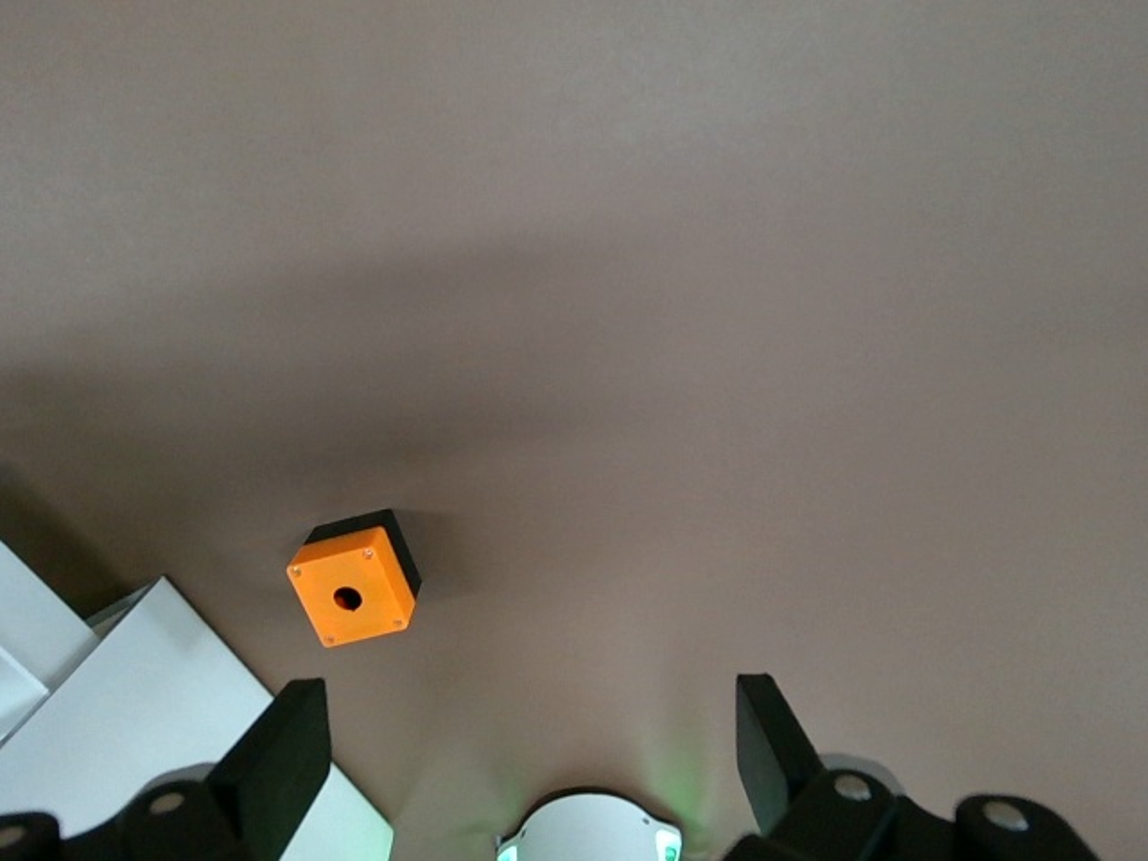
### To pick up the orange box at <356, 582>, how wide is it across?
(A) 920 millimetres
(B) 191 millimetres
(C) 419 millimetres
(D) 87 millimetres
(D) 87 millimetres

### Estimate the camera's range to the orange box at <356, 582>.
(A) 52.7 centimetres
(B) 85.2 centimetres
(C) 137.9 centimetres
(A) 52.7 centimetres

